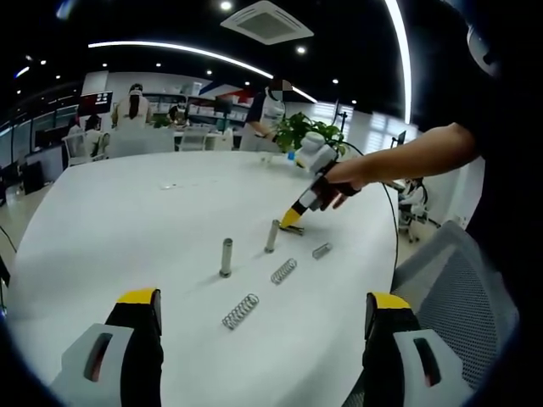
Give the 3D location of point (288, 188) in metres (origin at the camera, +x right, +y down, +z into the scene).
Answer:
(0.073, -0.080, 0.658)

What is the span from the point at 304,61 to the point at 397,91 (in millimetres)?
2312

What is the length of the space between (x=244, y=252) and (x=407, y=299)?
327mm

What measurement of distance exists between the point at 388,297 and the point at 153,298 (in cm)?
13.9

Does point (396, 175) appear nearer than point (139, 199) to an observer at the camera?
Yes

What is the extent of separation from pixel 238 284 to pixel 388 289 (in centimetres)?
25.6

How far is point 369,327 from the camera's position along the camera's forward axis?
7.1 centimetres

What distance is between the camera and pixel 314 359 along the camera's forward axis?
0.135 metres

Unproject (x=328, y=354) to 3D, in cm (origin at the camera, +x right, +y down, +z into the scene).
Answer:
(6.6, 15.7, 14.0)

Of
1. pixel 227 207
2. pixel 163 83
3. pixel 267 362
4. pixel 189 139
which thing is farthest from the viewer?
pixel 163 83

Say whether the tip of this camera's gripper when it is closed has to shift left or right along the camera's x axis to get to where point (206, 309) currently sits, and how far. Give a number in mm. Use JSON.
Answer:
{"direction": "left", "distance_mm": 74}

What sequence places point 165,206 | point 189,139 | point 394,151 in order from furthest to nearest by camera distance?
point 189,139 > point 165,206 > point 394,151

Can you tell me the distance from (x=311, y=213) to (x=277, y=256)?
234 millimetres

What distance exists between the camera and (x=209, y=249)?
0.894 ft

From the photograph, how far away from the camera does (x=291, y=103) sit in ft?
16.770

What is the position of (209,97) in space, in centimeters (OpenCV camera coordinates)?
(-174.6, -332.4, 435.4)

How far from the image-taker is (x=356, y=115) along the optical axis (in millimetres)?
4135

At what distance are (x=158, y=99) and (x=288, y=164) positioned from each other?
4819 millimetres

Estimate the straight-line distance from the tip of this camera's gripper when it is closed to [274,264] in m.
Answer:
0.160

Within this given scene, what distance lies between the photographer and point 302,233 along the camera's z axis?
371mm

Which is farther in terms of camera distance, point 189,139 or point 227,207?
point 189,139

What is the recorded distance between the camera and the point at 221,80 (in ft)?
14.083

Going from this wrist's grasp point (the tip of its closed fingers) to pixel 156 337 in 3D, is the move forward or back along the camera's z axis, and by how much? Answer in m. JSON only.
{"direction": "back", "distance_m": 0.062}

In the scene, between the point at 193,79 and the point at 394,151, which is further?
the point at 193,79

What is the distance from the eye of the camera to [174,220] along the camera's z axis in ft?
1.071

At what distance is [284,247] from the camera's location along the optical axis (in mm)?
322

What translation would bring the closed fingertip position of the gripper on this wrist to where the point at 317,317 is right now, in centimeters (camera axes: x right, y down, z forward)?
(5.8, 7.5, 7.4)
